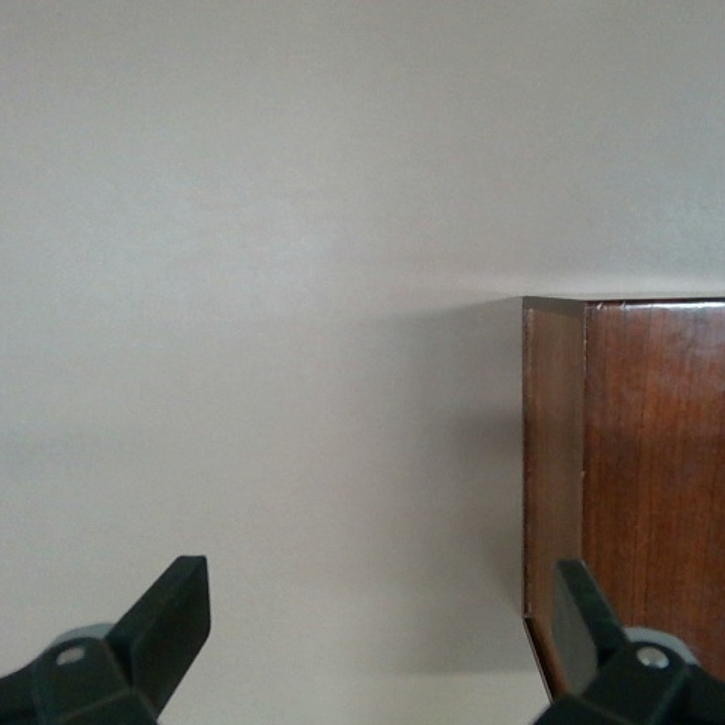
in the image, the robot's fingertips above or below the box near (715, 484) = Below.
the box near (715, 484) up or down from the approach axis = Down.
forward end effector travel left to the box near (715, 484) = 23 cm.
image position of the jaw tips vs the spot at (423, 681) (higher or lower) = Higher.
